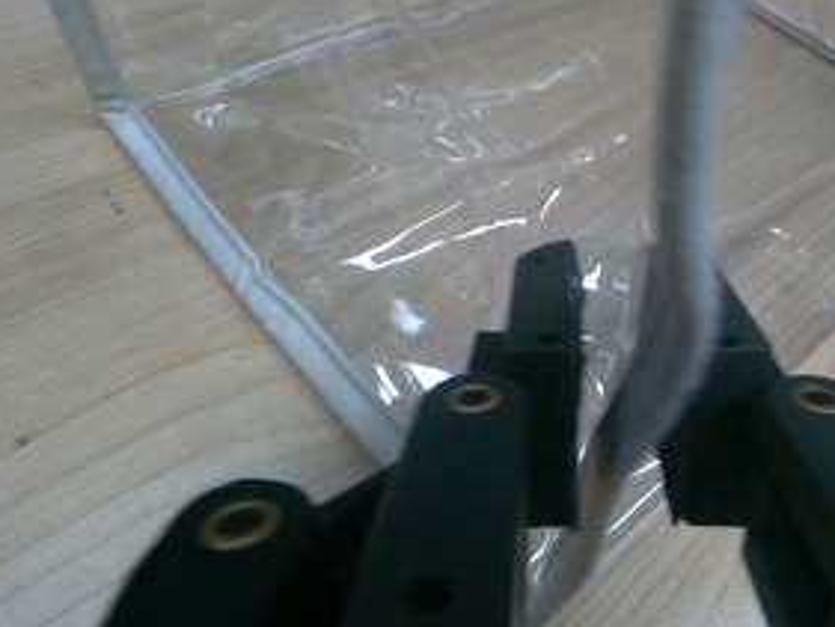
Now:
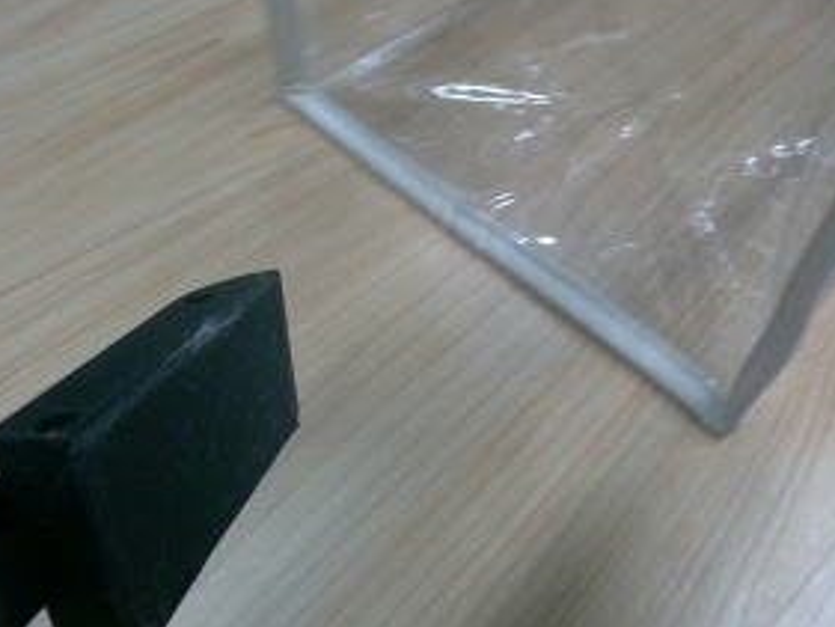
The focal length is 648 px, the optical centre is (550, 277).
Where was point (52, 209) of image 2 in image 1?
out of view
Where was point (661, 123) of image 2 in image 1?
out of view
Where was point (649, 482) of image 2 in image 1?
out of view
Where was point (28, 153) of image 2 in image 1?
out of view
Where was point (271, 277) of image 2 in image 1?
on the gripper
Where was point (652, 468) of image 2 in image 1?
out of view
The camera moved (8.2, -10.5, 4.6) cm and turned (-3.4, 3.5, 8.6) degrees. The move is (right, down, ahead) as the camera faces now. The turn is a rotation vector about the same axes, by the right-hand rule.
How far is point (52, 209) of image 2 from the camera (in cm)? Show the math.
Same point in image 1: out of view, so can't triangulate
Estimated depth ≈ 21.7 cm
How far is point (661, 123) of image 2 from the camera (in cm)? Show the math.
Same point in image 1: out of view, so can't triangulate
Estimated depth ≈ 26.1 cm
